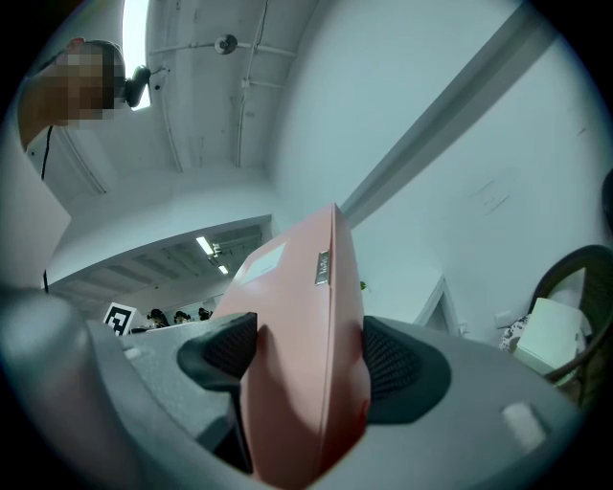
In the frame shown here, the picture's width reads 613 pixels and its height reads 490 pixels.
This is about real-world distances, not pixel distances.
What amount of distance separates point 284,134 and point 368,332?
2.125 meters

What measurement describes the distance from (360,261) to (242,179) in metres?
2.185

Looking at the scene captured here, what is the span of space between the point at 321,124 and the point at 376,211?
2.903 ft

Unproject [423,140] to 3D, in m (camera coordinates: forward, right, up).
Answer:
(0.599, 0.684, 0.606)

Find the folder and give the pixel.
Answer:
(306,384)

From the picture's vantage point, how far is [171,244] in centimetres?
158.0

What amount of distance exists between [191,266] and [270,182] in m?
5.315

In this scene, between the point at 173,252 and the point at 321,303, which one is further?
the point at 173,252

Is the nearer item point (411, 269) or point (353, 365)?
point (353, 365)

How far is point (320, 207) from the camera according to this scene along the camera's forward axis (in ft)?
4.517

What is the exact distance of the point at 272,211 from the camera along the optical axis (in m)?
2.123

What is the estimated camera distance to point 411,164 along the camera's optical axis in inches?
28.33

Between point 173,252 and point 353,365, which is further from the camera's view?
point 173,252

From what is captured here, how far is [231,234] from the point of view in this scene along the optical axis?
3.970 m

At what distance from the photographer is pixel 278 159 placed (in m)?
1.931

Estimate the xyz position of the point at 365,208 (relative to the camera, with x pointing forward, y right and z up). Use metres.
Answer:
(1.133, 0.484, 0.294)

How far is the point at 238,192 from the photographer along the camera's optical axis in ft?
6.717

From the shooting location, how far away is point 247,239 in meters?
4.350
